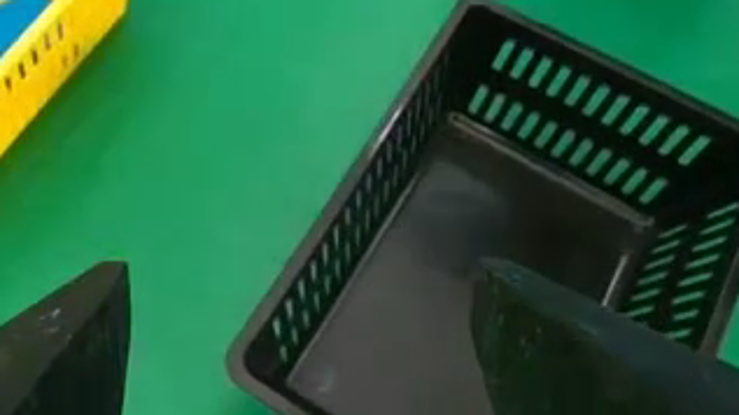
<question>Compared with the spot at pixel (306,388), is the spot at pixel (271,59) closer to the camera?
A. Yes
B. No</question>
<answer>B.</answer>
<question>is the camera less than 10 cm away from the spot at pixel (451,341)
A. No
B. Yes</question>
<answer>A.</answer>
<question>How far apart are the spot at pixel (85,180) and the spot at pixel (271,59) in real space, point to point?
A. 3.4 cm
B. 8.9 cm
C. 5.5 cm
D. 2.1 cm</question>
<answer>B.</answer>
<question>From this vantage point, how far off is the spot at pixel (695,136)?
A. 26.6 cm
B. 11.1 cm
C. 17.2 cm
D. 41.1 cm</question>
<answer>A.</answer>
<question>How far is the spot at pixel (283,166) from where the picture was taken?
A. 48.7 cm
B. 28.2 cm</question>
<answer>B.</answer>
